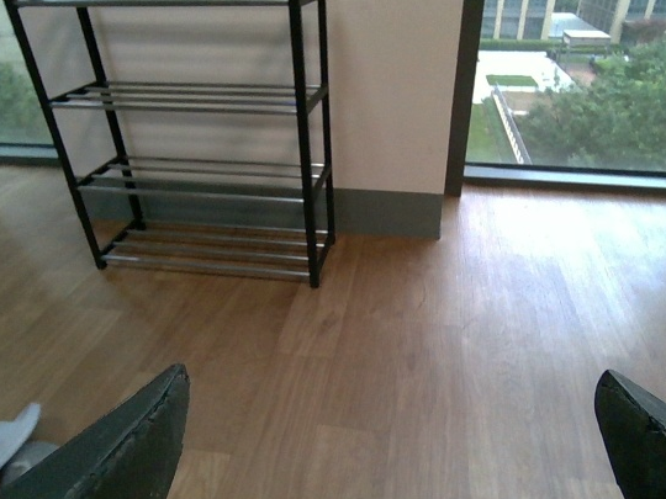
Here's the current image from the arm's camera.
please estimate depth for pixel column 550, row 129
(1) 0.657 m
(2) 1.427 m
2
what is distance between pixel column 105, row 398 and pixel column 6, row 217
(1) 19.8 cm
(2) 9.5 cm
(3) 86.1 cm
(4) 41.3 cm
3
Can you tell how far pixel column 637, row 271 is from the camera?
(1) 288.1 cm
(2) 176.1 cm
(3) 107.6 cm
3
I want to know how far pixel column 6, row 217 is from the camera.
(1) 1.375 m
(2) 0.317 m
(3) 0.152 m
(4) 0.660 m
1
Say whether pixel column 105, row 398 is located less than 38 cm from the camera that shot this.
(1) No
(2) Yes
1
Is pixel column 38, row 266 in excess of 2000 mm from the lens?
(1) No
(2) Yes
1
